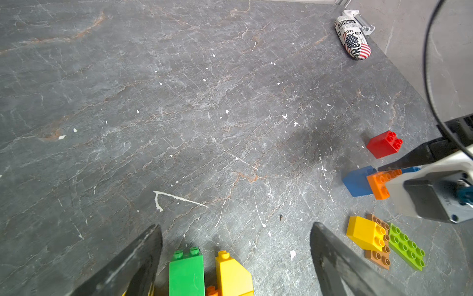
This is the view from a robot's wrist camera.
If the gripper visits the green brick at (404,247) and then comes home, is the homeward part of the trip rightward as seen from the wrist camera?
no
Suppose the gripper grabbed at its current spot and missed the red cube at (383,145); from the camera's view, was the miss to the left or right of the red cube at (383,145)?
left
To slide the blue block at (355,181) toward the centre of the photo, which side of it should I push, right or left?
right
